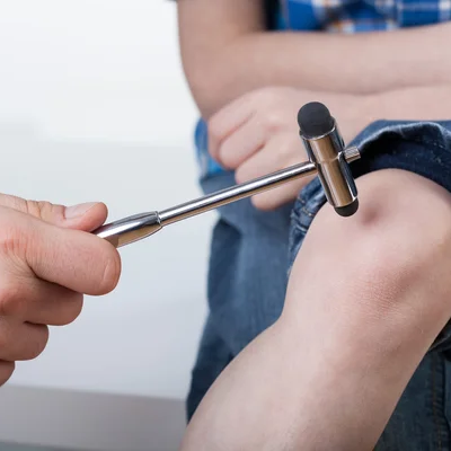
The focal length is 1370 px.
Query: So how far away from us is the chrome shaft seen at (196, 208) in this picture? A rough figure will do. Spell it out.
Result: twenty-four inches
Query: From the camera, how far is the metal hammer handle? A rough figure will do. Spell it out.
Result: twenty-four inches
